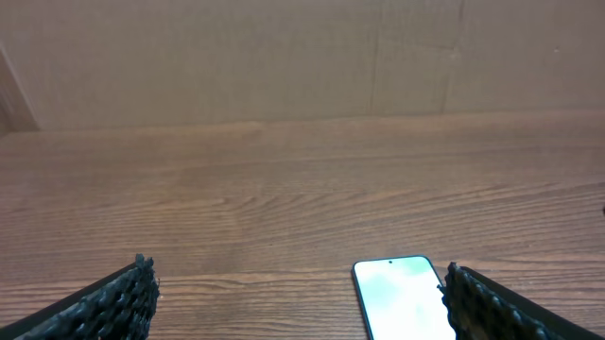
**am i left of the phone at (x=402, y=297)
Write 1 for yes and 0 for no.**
1

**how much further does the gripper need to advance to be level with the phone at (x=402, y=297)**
0.119m

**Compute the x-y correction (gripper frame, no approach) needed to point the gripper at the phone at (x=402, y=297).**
right 0.086m, down 0.144m

